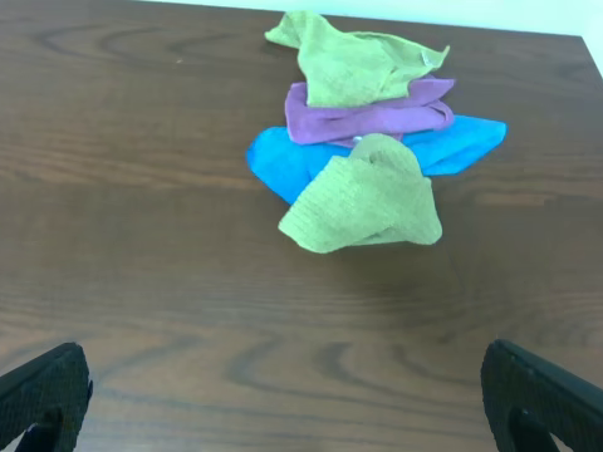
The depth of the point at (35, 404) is 0.07 m.
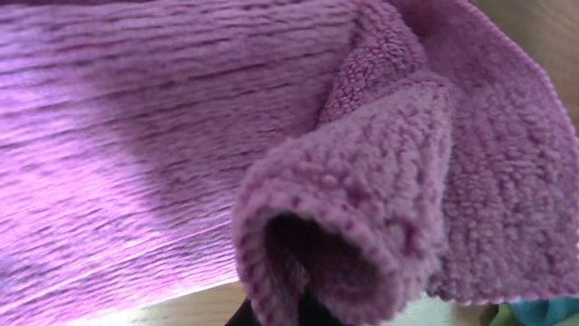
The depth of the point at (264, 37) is 0.10 m.
